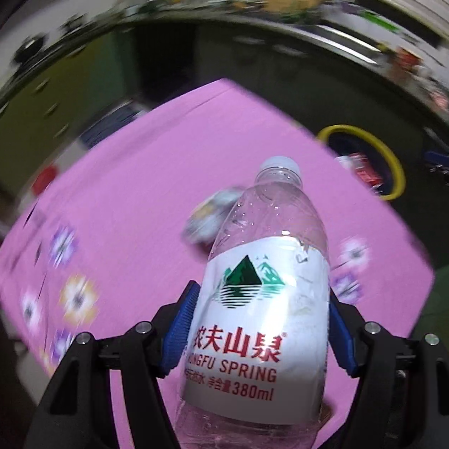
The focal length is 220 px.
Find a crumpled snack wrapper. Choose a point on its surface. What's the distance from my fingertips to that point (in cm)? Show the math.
Where the fingertips would meet: pixel (256, 287), depth ~ 13.1 cm
Crumpled snack wrapper: pixel (210, 218), depth ~ 23.5 cm
Forward = object depth - fingertip depth = 23.5 - 13.1 = 10.4 cm
Right of the fingertips ~ -5.1 cm
Down from the fingertips ~ -4.9 cm
Total distance = sqrt(forward**2 + right**2 + down**2) = sqrt(10.4**2 + (-5.1)**2 + (-4.9)**2) = 12.6 cm
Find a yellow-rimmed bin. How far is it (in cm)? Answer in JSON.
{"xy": [394, 164], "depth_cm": 46.7}
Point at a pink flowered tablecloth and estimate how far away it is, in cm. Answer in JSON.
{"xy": [146, 196], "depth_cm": 27.4}
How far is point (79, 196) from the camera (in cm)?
25.1
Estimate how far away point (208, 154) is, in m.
0.32
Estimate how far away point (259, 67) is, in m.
0.72
